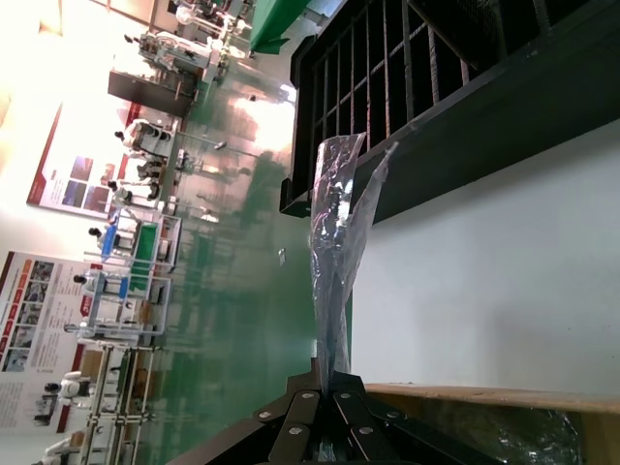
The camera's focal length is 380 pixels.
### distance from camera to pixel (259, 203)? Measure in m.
Somewhere near 3.590 meters.

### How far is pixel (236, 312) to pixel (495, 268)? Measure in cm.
~329.4 centimeters

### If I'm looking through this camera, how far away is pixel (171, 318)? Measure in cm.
596.1 centimeters or so.

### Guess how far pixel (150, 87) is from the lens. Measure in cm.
Its depth is about 660.3 centimeters.

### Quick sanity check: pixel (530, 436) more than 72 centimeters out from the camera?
No

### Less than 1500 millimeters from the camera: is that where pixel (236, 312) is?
No

